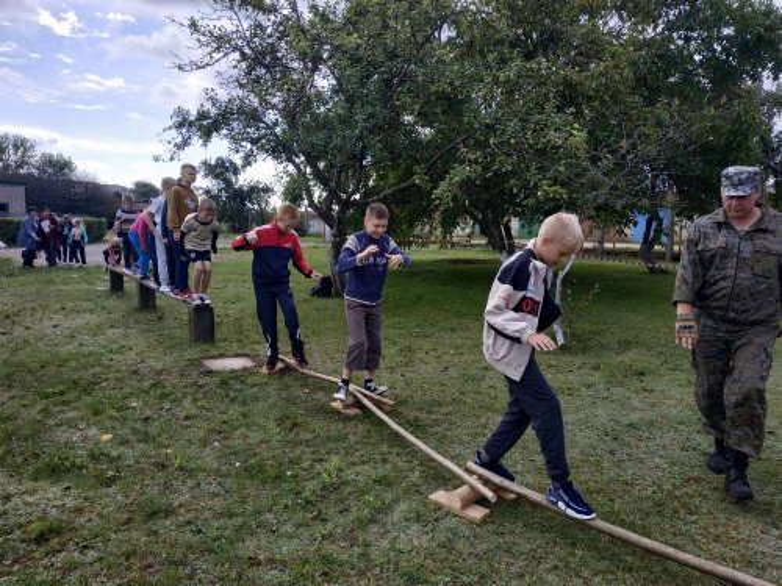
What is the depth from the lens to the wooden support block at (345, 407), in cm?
566.0
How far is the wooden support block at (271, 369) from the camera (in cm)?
690.2
